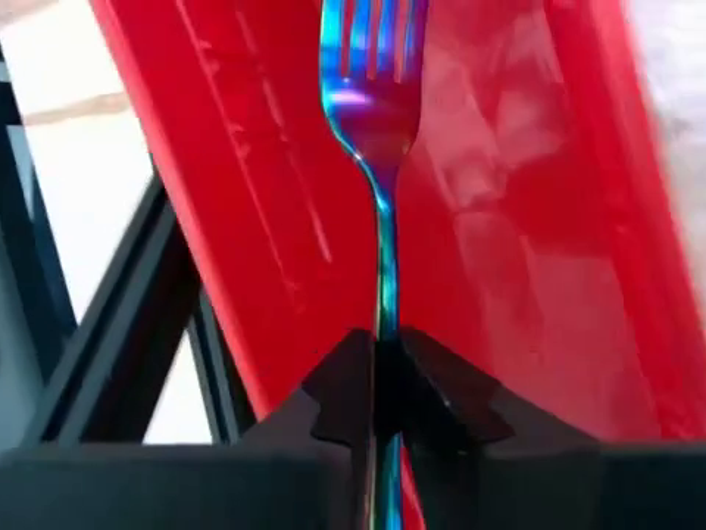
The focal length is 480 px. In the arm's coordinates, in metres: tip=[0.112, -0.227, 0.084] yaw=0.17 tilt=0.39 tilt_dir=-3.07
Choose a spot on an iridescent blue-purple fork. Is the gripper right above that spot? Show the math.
Iridescent blue-purple fork: pixel (377, 133)
Spot straight below the gripper: (457, 253)
Gap right in the image: about -0.004 m
Gap up in the image: about 0.048 m
Image right, in the arm's axes = (cos(yaw), sin(yaw)) = (cos(0.17), sin(0.17)) = (0.986, 0.169)
Image up, in the arm's axes = (-sin(yaw), cos(yaw)) = (-0.169, 0.986)
Move = gap right * image right + gap up * image up = -0.004 * (0.986, 0.169) + 0.048 * (-0.169, 0.986) = (-0.012, 0.047) m
New position = tip + move = (0.112, -0.227) + (-0.012, 0.047) = (0.100, -0.180) m
Length of the move = sqrt((-0.012)^2 + 0.047^2) = 0.049 m
Lined up (within 0.02 m)? 0.049 >= 0.02, so no
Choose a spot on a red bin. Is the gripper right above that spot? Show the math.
Red bin: pixel (516, 221)
Spot straight below the gripper: (457, 253)
Gap right in the image: about 0.020 m
Gap up in the image: about 0.013 m
Image right, in the arm's axes = (cos(yaw), sin(yaw)) = (cos(0.17), sin(0.17)) = (0.986, 0.169)
Image up, in the arm's axes = (-sin(yaw), cos(yaw)) = (-0.169, 0.986)
Move = gap right * image right + gap up * image up = 0.020 * (0.986, 0.169) + 0.013 * (-0.169, 0.986) = (0.018, 0.016) m
New position = tip + move = (0.112, -0.227) + (0.018, 0.016) = (0.130, -0.211) m
Length of the move = sqrt(0.018^2 + 0.016^2) = 0.024 m
Lined up (within 0.02 m)? 0.024 >= 0.02, so no
